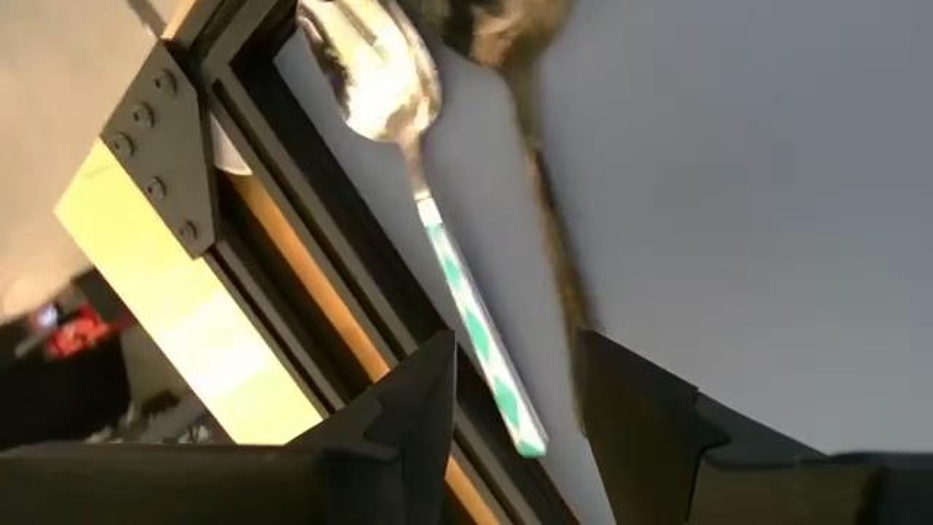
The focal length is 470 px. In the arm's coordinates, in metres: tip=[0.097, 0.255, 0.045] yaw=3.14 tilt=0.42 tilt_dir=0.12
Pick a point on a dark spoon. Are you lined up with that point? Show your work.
Dark spoon: pixel (557, 250)
Spot straight below the gripper: (566, 271)
Offset right in the image ≈ -0.003 m
Offset up in the image ≈ 0.007 m
Image right, in the arm's axes = (cos(yaw), sin(yaw)) = (cos(3.14), sin(3.14)) = (-1.000, 0.002)
Image up, in the arm's axes = (-sin(yaw), cos(yaw)) = (-0.002, -1.000)
Move = offset right * image right + offset up * image up = -0.003 * (-1.000, 0.002) + 0.007 * (-0.002, -1.000) = (0.003, -0.007) m
New position = tip + move = (0.097, 0.255) + (0.003, -0.007) = (0.100, 0.248) m
Distance to move = sqrt(0.003^2 + (-0.007)^2) = 0.008 m
Lined up (within 0.02 m)? 0.008 < 0.02, so yes
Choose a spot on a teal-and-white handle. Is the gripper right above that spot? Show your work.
Teal-and-white handle: pixel (438, 250)
Spot straight below the gripper: (566, 271)
Offset right in the image ≈ -0.042 m
Offset up in the image ≈ 0.004 m
Image right, in the arm's axes = (cos(yaw), sin(yaw)) = (cos(3.14), sin(3.14)) = (-1.000, 0.002)
Image up, in the arm's axes = (-sin(yaw), cos(yaw)) = (-0.002, -1.000)
Move = offset right * image right + offset up * image up = -0.042 * (-1.000, 0.002) + 0.004 * (-0.002, -1.000) = (0.042, -0.004) m
New position = tip + move = (0.097, 0.255) + (0.042, -0.004) = (0.139, 0.251) m
Distance to move = sqrt(0.042^2 + (-0.004)^2) = 0.042 m
Lined up (within 0.02 m)? 0.042 >= 0.02, so no
